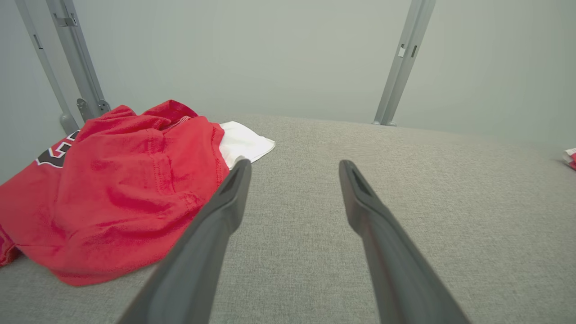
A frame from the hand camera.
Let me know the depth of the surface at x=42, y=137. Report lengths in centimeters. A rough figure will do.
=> About 55 cm.
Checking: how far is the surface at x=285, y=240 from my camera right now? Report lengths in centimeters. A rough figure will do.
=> About 22 cm.
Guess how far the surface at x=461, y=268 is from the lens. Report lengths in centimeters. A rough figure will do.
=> About 20 cm.
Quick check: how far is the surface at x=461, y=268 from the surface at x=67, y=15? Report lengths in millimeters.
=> About 1033 mm.
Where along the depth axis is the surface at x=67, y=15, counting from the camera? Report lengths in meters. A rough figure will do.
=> About 0.59 m.
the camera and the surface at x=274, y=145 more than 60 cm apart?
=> No.
